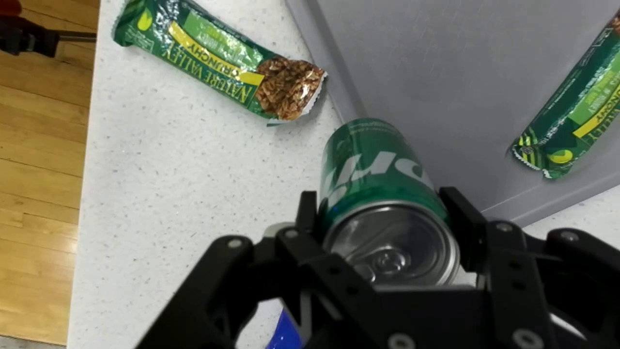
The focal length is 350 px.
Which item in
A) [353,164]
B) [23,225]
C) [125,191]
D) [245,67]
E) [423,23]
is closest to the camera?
[353,164]

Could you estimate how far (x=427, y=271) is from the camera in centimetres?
14.1

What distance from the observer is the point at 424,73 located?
0.26 metres

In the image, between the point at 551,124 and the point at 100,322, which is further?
the point at 100,322

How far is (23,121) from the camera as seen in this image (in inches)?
43.65

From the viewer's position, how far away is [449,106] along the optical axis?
0.883 ft

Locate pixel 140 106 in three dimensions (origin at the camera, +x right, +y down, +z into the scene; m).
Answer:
(-0.127, -0.047, 0.259)

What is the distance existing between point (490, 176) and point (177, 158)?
25.1 centimetres

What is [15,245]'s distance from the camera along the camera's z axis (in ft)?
4.07

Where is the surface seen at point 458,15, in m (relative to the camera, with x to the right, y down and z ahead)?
(0.102, -0.109, 0.248)

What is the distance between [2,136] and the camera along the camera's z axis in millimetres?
1119

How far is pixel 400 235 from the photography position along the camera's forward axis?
0.14 meters

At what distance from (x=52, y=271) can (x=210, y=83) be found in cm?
143.3

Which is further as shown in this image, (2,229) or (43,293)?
(43,293)

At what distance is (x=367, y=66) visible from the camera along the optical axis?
25.6cm

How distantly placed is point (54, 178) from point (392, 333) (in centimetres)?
140.7

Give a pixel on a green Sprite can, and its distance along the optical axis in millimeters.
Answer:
[378,167], 152 millimeters

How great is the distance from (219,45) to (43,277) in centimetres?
148.2
